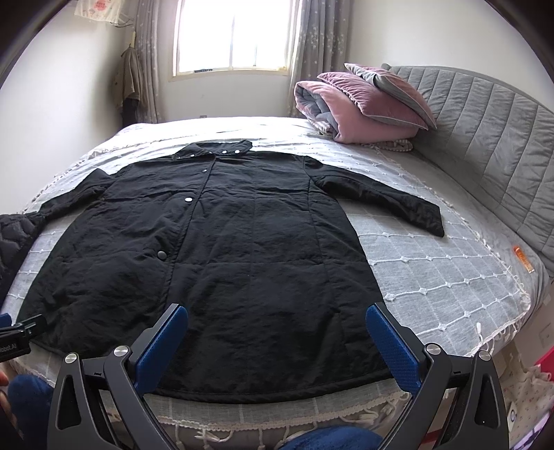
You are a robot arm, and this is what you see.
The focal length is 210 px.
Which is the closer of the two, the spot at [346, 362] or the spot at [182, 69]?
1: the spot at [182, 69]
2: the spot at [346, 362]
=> 2
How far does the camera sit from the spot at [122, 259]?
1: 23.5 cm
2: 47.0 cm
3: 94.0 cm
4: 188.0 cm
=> 1
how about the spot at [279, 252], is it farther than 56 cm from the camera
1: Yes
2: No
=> 2
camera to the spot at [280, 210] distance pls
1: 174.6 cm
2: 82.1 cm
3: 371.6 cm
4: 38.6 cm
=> 4
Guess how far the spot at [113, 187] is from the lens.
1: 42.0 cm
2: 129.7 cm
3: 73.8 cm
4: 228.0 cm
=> 1
